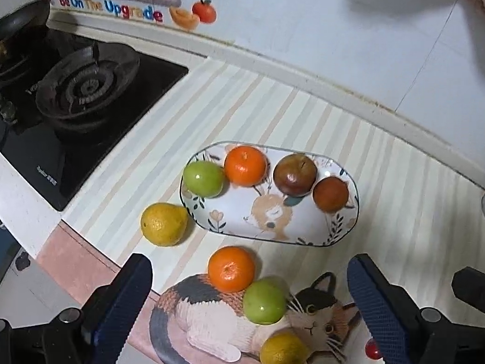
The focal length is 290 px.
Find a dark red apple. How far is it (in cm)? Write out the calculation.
Location: (294, 175)
Edges: (284, 194), (305, 155)
Size in pixels = √((305 - 284)² + (194 - 155)²) = 44 px
Real size ≈ 6.5 cm
Depth = focal length × real size / size in pixels = 290 × 6.5 / 44 = 42.8 cm
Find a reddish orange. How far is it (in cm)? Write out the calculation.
Location: (331, 193)
Edges: (315, 203), (347, 185)
Size in pixels = √((347 - 315)² + (203 - 185)²) = 37 px
Real size ≈ 5.5 cm
Depth = focal length × real size / size in pixels = 290 × 5.5 / 37 = 43.1 cm
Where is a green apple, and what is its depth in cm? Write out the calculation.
Location: (203, 179)
Edges: (182, 178), (228, 178)
Size in pixels = 228 - 182 = 46 px
Real size ≈ 6.7 cm
Depth = focal length × real size / size in pixels = 290 × 6.7 / 46 = 42.2 cm
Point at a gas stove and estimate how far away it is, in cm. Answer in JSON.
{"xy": [84, 95], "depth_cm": 51.8}
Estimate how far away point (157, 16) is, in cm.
59.5
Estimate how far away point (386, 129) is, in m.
0.536
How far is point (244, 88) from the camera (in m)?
0.570
